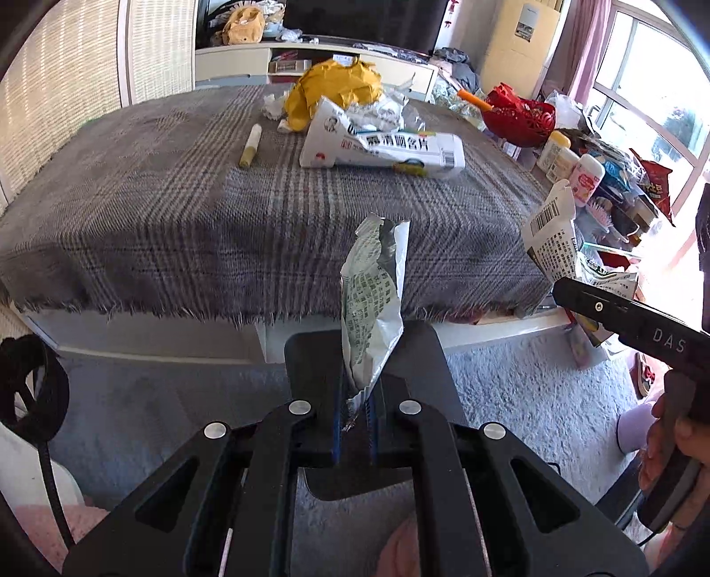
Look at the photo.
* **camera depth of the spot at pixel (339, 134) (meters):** 0.217
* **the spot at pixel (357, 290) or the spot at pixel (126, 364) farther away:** spot at pixel (126, 364)
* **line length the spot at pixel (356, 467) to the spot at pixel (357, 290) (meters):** 0.226
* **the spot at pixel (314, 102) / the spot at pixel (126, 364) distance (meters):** 0.592
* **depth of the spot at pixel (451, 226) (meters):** 0.239
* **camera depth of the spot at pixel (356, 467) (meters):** 0.233
